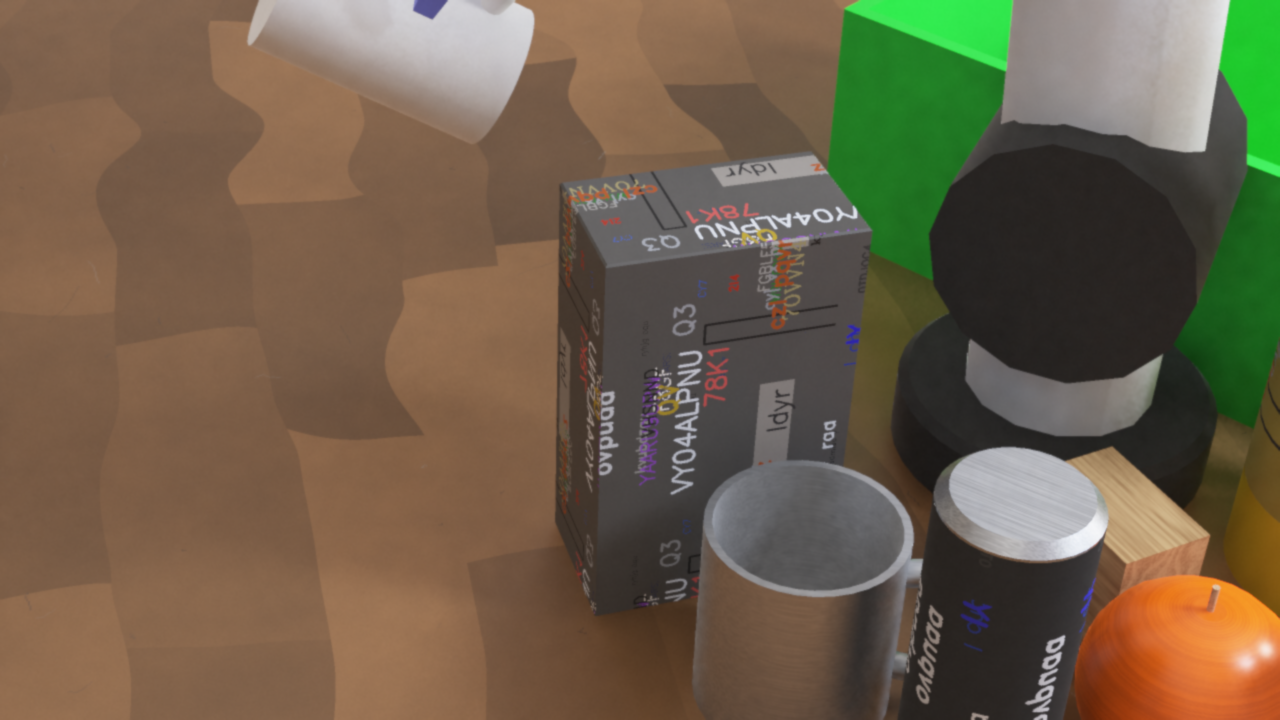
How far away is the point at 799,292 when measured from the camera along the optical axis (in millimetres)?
670

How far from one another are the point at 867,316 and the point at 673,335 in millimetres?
258

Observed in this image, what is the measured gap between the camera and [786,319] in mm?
675

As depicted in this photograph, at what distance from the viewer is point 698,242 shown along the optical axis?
0.653 metres

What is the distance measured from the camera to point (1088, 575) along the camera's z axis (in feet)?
1.914

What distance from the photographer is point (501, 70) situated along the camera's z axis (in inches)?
32.94

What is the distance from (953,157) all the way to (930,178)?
19mm

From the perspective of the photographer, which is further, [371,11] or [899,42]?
[899,42]

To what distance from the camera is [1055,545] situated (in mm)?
570

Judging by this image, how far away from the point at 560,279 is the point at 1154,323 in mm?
220

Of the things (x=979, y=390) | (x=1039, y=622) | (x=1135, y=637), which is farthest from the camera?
(x=979, y=390)

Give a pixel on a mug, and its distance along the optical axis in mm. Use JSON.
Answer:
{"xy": [798, 631], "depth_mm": 640}

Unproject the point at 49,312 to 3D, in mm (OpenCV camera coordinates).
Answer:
(-271, -22, 883)

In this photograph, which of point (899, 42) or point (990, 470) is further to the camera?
point (899, 42)

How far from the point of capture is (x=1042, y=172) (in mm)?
698

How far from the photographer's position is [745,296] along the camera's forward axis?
0.664 meters

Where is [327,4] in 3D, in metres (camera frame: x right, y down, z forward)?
(-0.131, -0.149, 0.809)

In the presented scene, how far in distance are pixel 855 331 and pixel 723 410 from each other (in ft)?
0.180
